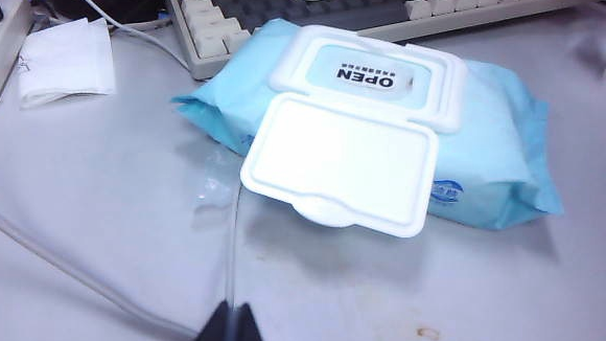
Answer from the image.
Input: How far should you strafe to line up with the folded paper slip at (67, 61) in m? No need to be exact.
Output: Close to 0.15 metres to the left.
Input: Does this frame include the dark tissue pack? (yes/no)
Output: No.
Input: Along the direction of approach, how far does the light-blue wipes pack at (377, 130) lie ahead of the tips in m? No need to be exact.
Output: 0.14 metres in the pointing direction.
